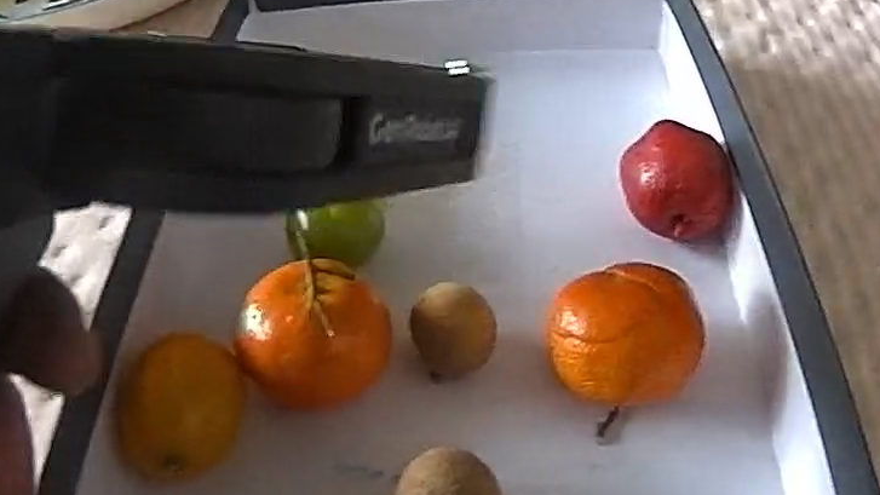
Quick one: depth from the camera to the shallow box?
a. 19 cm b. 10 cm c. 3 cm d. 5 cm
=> a. 19 cm
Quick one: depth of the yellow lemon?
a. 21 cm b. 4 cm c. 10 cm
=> a. 21 cm
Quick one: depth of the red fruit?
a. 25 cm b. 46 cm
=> a. 25 cm
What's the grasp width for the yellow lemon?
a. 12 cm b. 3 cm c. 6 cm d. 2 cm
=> b. 3 cm
